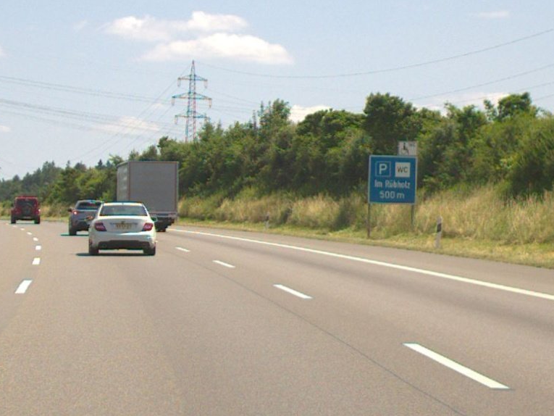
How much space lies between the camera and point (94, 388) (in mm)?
19271

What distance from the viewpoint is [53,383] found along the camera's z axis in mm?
19439

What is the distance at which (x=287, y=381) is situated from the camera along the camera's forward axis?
66.2 feet

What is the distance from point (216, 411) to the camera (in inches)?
679

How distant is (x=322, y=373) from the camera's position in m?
21.0

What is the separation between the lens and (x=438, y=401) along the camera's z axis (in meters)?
18.4

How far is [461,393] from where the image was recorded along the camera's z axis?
1922 cm

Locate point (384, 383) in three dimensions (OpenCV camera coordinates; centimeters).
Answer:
(86, 139, 1989)

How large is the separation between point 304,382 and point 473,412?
9.44 feet

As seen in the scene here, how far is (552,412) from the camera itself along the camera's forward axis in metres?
17.5

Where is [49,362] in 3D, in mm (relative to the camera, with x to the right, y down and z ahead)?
(-2044, 1375, 22231)

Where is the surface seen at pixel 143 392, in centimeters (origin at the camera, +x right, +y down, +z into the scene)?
(-101, 138, 1869)

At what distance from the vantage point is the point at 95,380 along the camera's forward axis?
2008 cm

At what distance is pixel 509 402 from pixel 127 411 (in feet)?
9.72
